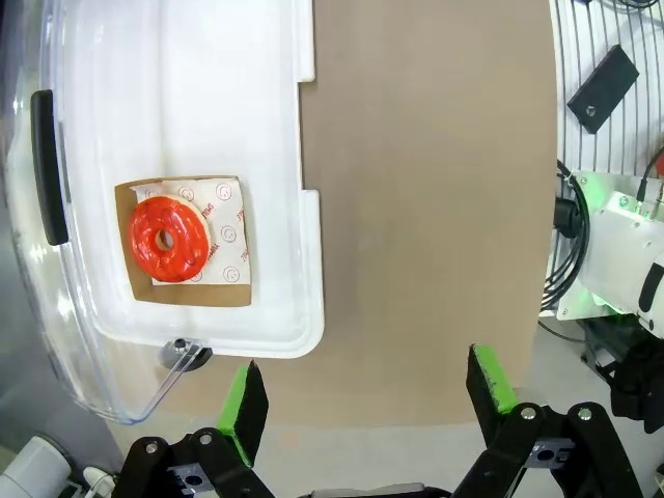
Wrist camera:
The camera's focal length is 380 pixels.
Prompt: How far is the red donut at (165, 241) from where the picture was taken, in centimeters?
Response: The red donut at (165, 241) sits about 36.0 centimeters away.

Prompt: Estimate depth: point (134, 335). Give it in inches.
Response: 16.2 inches from the camera.

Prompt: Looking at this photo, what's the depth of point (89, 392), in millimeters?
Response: That's 252 millimeters.

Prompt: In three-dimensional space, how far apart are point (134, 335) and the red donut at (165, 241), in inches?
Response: roughly 5.6 inches

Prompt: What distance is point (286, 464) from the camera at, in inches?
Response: It's roughly 53.7 inches from the lens.

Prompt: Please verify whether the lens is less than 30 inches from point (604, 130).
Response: Yes

